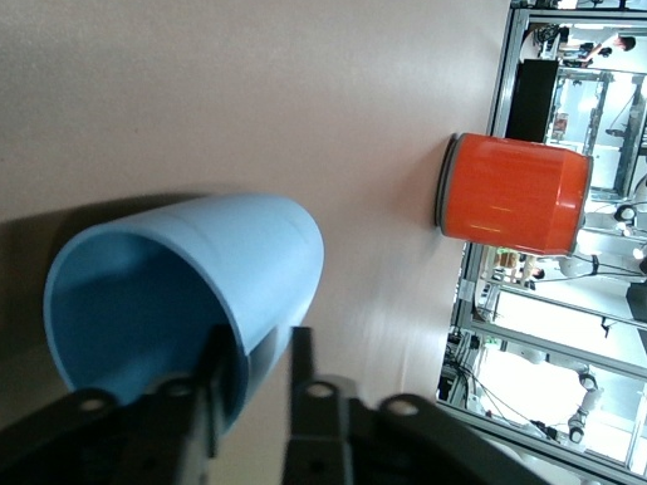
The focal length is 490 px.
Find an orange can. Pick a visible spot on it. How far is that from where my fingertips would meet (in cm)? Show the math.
Where the fingertips would meet: at (262, 372), depth: about 16.4 cm
Orange can: at (508, 192), depth: about 69.2 cm
Ahead = object depth - fingertip depth = 69.2 - 16.4 = 52.8 cm
Right of the fingertips: about 31.7 cm
Down from the fingertips: about -5.7 cm
Distance = sqrt(ahead^2 + right^2 + down^2) = sqrt(52.8^2 + 31.7^2 + (-5.7)^2) = 61.8 cm
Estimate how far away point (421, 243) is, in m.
0.727
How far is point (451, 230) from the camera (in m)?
0.762
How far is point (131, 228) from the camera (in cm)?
14.5
